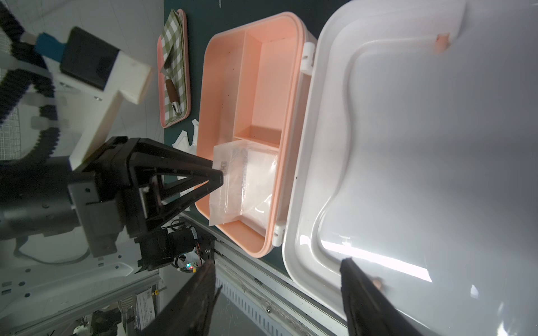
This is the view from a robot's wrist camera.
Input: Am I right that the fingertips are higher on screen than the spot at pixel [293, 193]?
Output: nope
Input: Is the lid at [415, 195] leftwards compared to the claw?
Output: nope
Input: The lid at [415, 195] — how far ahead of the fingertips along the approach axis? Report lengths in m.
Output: 0.050
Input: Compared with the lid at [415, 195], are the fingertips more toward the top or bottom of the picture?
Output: bottom
